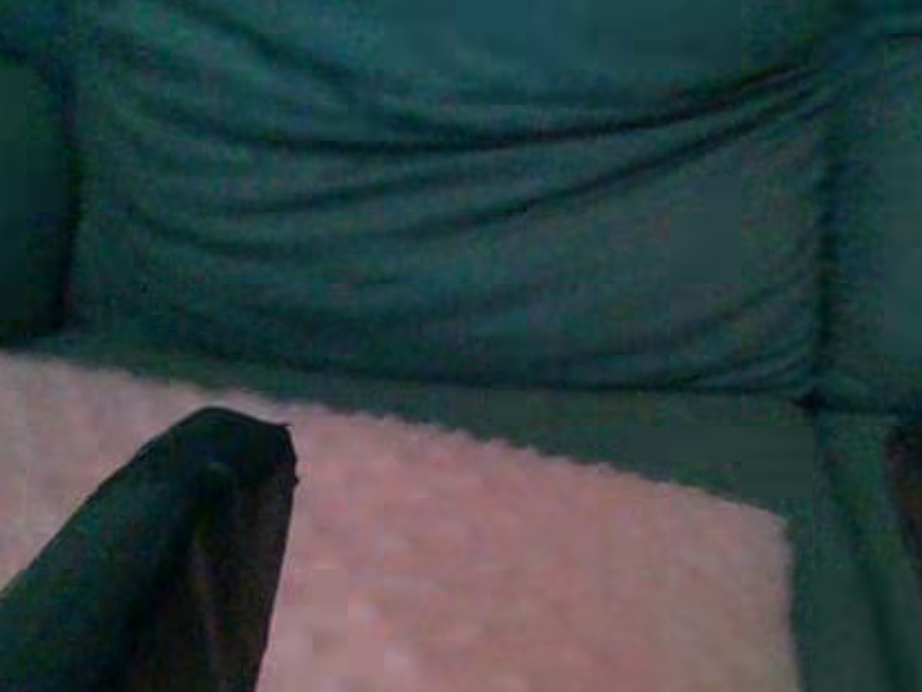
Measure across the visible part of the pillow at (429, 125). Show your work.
Physical size ≈ 46.2 cm
Edge pixels: (77, 125), (824, 125)
Size in pixels = 824 - 77 = 747 px
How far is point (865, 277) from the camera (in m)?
0.519
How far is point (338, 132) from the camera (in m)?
0.503
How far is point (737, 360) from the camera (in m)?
0.523
